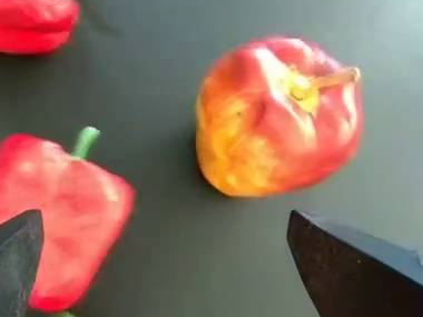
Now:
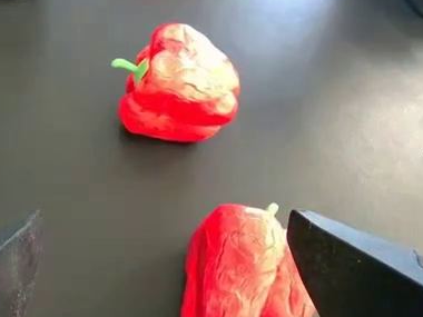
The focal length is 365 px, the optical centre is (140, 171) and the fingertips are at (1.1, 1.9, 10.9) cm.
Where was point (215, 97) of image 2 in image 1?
[40, 0]
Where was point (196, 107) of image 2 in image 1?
[19, 14]
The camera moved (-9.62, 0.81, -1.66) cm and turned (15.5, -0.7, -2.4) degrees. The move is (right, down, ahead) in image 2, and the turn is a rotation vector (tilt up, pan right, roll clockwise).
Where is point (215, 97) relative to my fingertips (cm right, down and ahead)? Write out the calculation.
In image 1: (40, 0)
Lens distortion: small
With the camera's turn undone = (40, 0) rotated by (-15.5, 0.7, 2.4) degrees = (58, 106)
Parallax in x = 58 − 215 = -157 px
Pixels from centre = 58 − 140 = -82 px
Depth = (focal length × move right − pixels from centre × move ahead) / parallax = (365 × (-9.62) − (-82) × (-1.66)) / (-157) = (-3511.3 − 136.12) / (-157) = -3647.42 / (-157) = 23.2 cm
Right of the camera = (x − centre x) × depth / focal length = (215 − 140) × 23.2 / 365 = 4.8 cm
Down from the camera = (y − centre y) × depth / focal length = (97 − 171) × 23.2 / 365 = -4.7 cm
From the fingertips = (right, down, depth) − fingertips = (4.8, -4.7, 23.2) − (1.1, 1.9, 10.9) = (3.7, -6.6, 12.3) cm
Between the fingers? no
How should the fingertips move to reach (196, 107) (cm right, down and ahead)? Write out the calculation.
In image 1: (19, 14)
Lens distortion: small
With the camera's turn undone = (19, 14) rotated by (-15.5, 0.7, 2.4) degrees = (37, 117)
Parallax in x = 37 − 196 = -159 px
Pixels from centre = 37 − 140 = -103 px
Depth = (focal length × move right − pixels from centre × move ahead) / parallax = (365 × (-9.62) − (-103) × (-1.66)) / (-159) = (-3511.3 − 170.98) / (-159) = -3682.28 / (-159) = 23.2 cm
Right of the camera = (x − centre x) × depth / focal length = (196 − 140) × 23.2 / 365 = 3.6 cm
Down from the camera = (y − centre y) × depth / focal length = (107 − 171) × 23.2 / 365 = -4.1 cm
From the fingertips = (right, down, depth) − fingertips = (3.6, -4.1, 23.2) − (1.1, 1.9, 10.9) = (2.5, -6.0, 12.3) cm
Between the fingers? no
